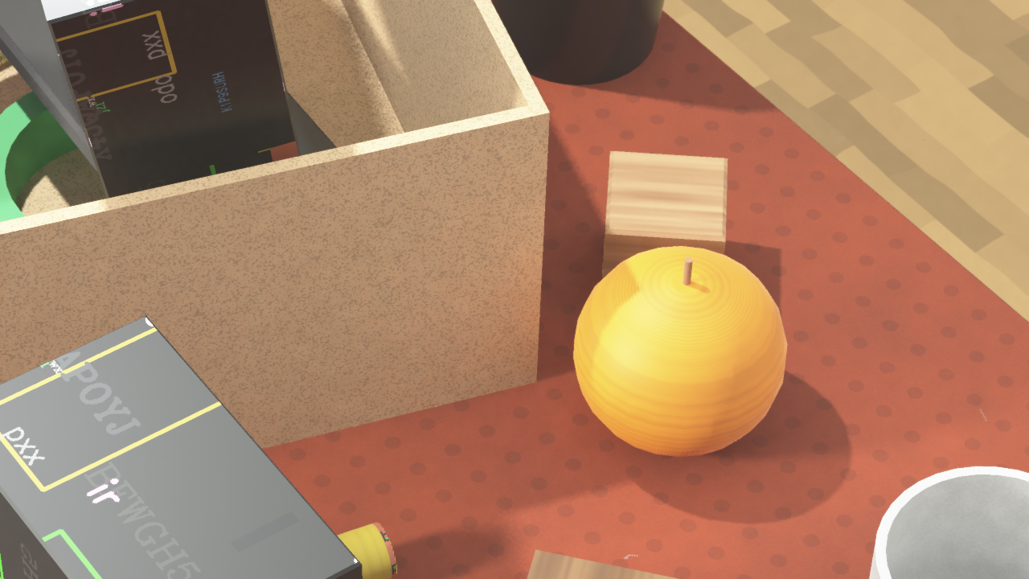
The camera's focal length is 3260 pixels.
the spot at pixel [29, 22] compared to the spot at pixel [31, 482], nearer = the spot at pixel [31, 482]
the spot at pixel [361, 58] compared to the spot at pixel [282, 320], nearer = the spot at pixel [282, 320]
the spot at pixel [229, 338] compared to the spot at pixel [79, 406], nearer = the spot at pixel [79, 406]
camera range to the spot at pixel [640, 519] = 40.4in
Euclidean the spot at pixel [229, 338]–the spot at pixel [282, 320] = 0.7in
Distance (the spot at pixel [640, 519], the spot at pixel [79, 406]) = 10.1in
